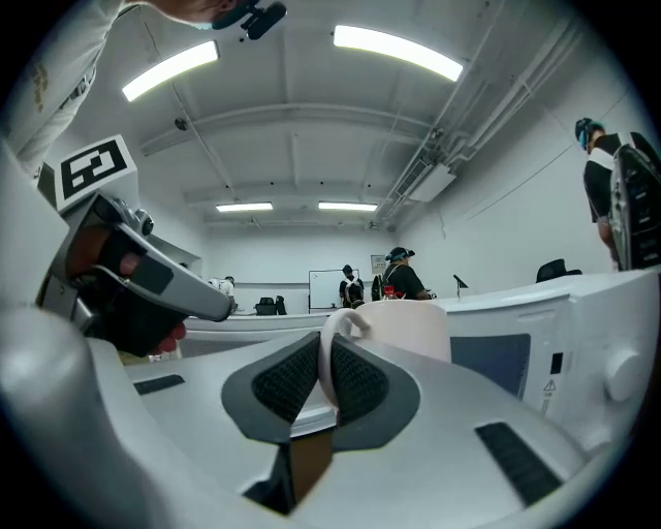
Now find how far point (308, 225) is from point (385, 168). [feet] Just the number.
8.1
Does the gap between the lens and point (308, 225) exceed 6 ft? Write 1 for yes and 0 for no.
1
Estimate the distance that separates point (446, 258) and point (337, 221). [feet] Just the number.
8.9
Would you say point (446, 258) is behind point (392, 146), depth-wise, from the camera's view? Write 1 for yes and 0 for no.
1
Compute the norm of the vector from point (286, 151) to point (381, 243). [feet] Just the number.
10.9
How far does point (337, 221) lie from the point of view of this shot (feet)? Just the number.
13.4
What depth would a depth sensor at the camera report for point (385, 168) (feet)? Just the number.
9.0
Need the farther of point (381, 243) and point (286, 151) from the camera.
point (381, 243)
